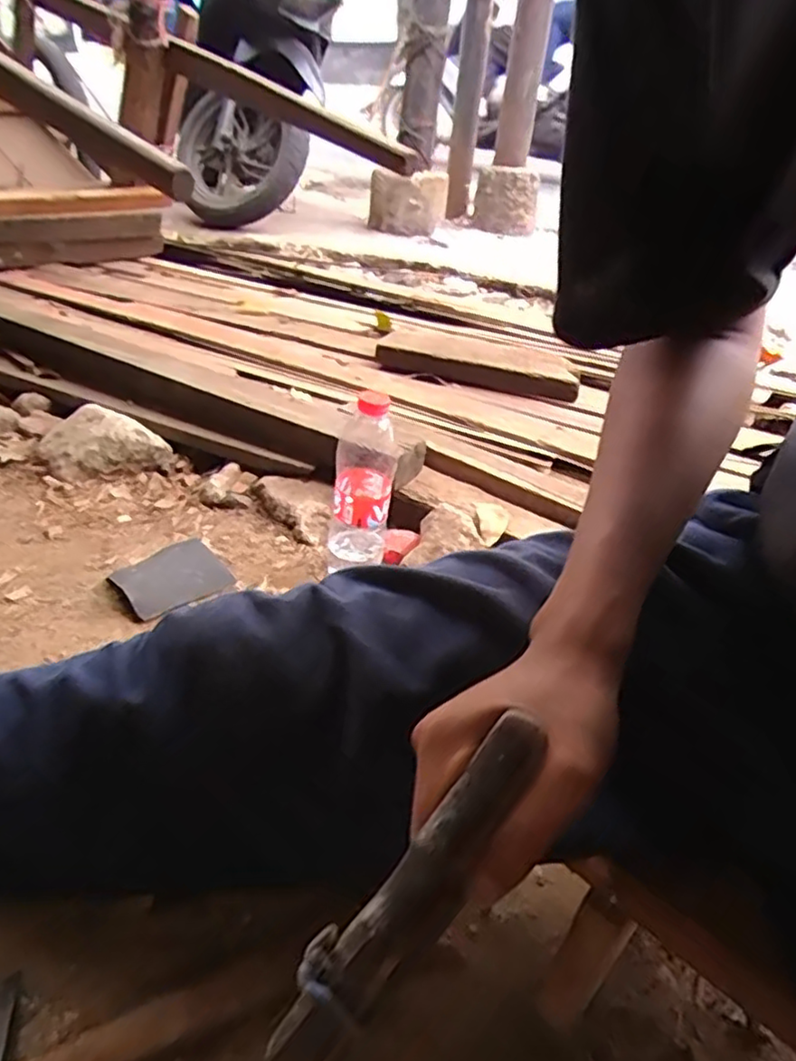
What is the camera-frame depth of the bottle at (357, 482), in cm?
69.5
